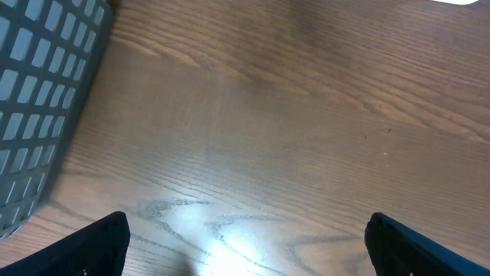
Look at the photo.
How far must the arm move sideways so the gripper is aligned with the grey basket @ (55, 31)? Left: 185 millimeters
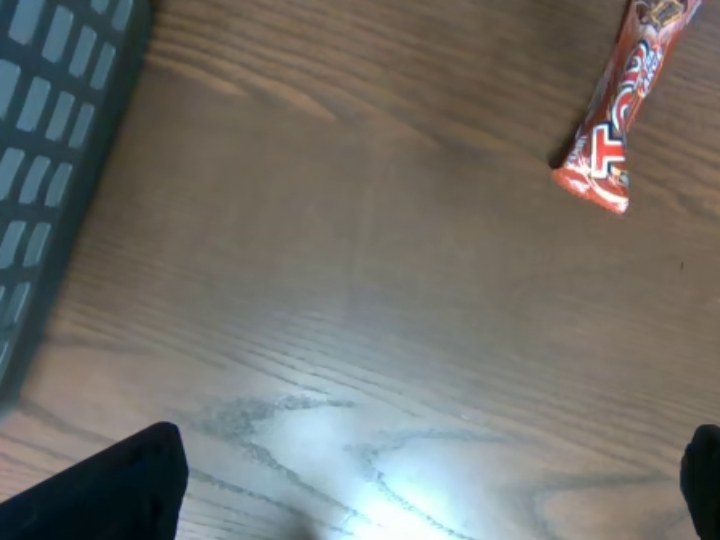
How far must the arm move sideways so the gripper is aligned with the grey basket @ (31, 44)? Left: 185 millimeters
